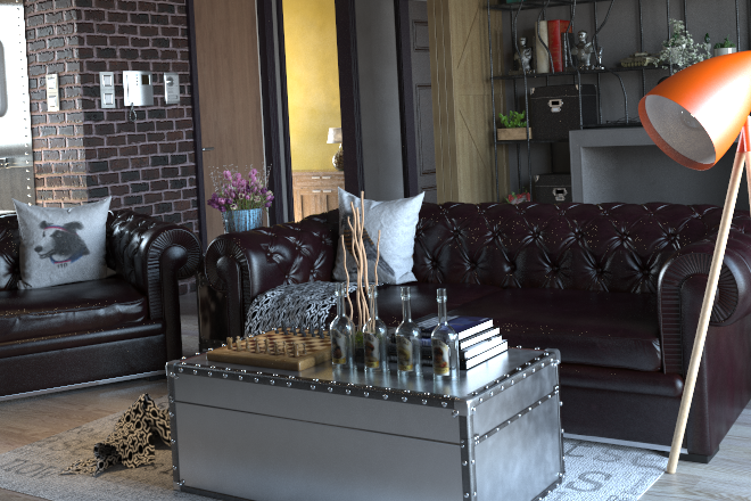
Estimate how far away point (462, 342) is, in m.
3.489
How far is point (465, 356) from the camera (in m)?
3.486
